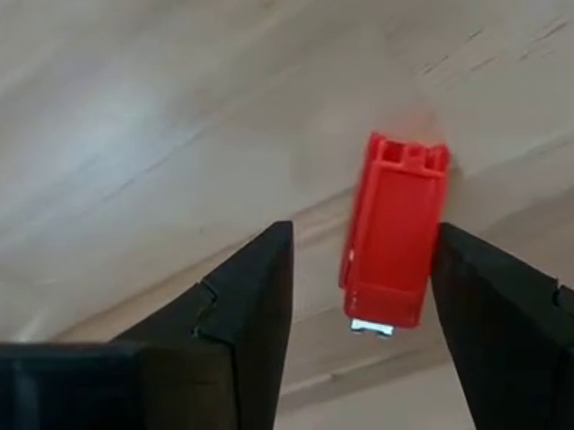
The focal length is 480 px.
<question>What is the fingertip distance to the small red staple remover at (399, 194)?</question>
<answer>0.7 in</answer>
